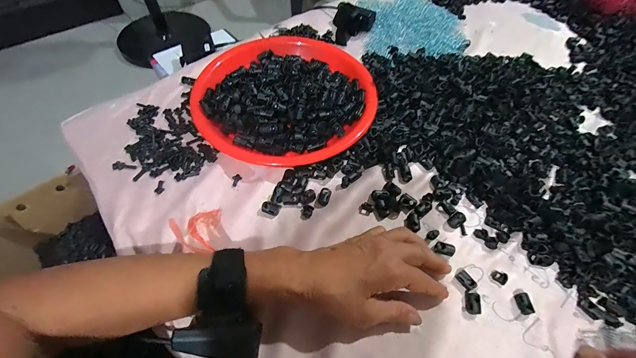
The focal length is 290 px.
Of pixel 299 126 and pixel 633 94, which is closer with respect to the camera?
pixel 299 126

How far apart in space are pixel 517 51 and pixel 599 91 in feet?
0.465

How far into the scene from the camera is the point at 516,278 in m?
0.305

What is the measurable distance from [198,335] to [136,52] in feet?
4.620

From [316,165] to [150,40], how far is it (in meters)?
1.282

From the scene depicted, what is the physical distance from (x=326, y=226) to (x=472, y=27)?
1.708 feet

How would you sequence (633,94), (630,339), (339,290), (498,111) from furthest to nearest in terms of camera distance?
(633,94), (498,111), (630,339), (339,290)

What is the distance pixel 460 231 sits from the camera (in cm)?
33.2

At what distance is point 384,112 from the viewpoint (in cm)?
40.7

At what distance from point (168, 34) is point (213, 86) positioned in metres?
1.088

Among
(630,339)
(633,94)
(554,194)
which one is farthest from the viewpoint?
(633,94)

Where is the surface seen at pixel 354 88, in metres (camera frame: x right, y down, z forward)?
(0.054, -0.135, 0.423)

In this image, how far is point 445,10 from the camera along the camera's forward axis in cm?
57.2

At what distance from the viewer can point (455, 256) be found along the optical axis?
31.8 cm

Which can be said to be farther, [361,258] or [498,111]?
[498,111]

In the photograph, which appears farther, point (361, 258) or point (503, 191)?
point (503, 191)

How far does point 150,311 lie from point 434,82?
44.0cm

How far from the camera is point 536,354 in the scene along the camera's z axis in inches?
10.48

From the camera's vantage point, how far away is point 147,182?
1.156 feet

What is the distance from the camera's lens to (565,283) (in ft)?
0.995

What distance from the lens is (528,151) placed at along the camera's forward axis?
1.264 ft

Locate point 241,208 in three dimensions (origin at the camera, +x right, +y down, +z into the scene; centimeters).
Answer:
(-9.2, 3.6, 33.9)

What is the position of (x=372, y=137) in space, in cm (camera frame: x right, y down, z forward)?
(7.4, -5.7, 38.8)
